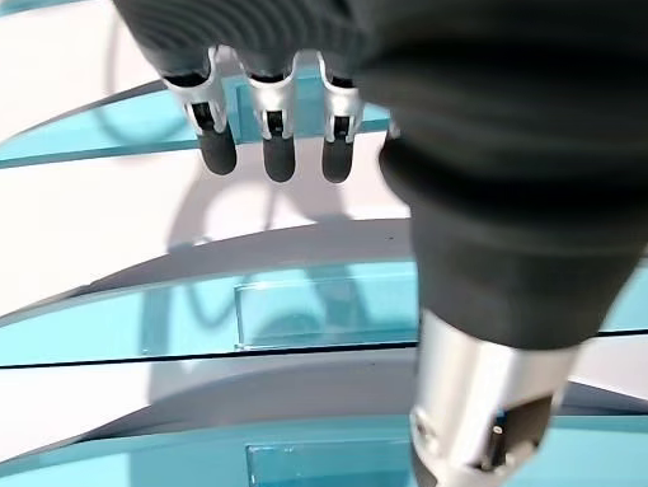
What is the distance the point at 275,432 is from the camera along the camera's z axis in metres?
0.126

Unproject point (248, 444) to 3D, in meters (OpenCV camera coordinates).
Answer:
(-0.026, 0.069, 0.126)

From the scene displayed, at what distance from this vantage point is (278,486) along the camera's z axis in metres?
0.122

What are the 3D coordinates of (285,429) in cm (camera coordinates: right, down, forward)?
(-1.3, 6.3, 12.7)

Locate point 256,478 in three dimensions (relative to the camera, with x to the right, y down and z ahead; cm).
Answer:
(-2.3, 7.9, 12.3)

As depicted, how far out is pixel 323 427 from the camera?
126 millimetres

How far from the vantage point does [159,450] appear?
12.6 centimetres

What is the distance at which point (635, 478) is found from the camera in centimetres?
12.4

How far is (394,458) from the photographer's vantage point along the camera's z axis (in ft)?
0.404

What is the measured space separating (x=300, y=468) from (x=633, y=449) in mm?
107

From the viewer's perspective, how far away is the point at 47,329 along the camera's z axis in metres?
0.153

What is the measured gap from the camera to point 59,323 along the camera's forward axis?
0.152 meters

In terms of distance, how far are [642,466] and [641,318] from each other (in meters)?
0.050

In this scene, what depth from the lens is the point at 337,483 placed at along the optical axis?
0.122 meters
